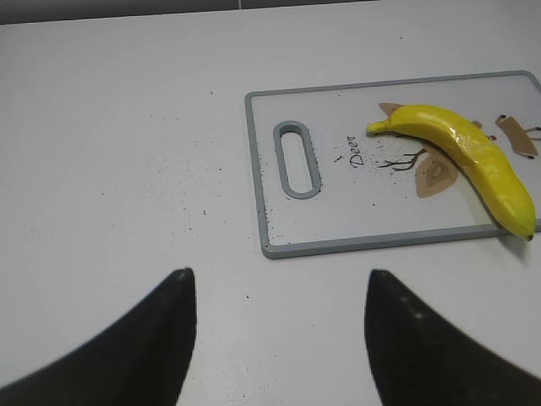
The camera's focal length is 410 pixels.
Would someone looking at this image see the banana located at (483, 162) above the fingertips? yes
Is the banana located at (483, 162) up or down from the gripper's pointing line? down
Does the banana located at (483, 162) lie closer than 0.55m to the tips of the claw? yes
